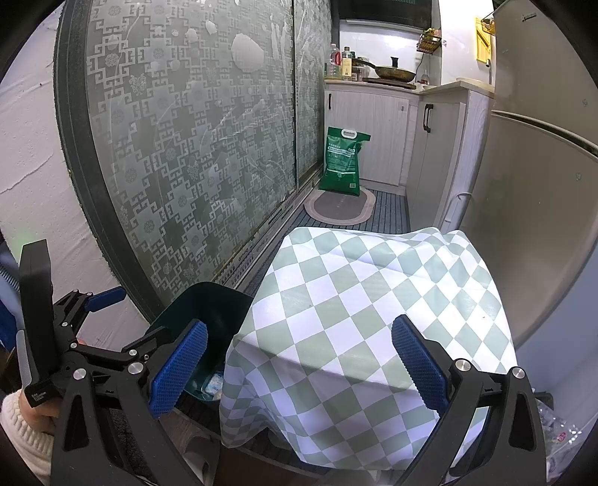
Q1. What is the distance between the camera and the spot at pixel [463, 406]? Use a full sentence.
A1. The spot at pixel [463, 406] has a depth from the camera of 4.3 centimetres.

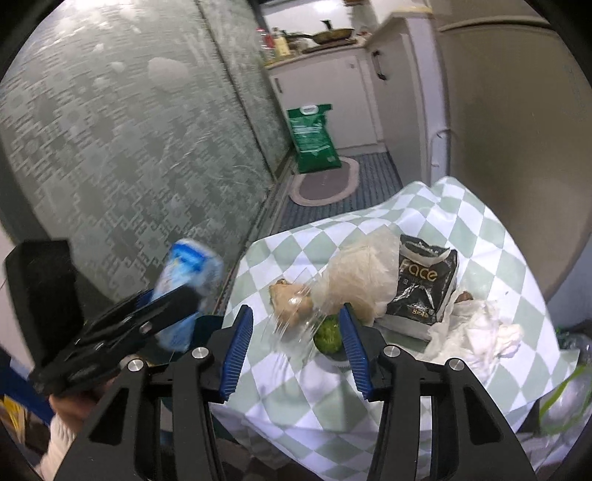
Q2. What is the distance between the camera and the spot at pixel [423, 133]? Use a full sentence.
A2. The spot at pixel [423, 133] has a depth from the camera of 44.6 centimetres.

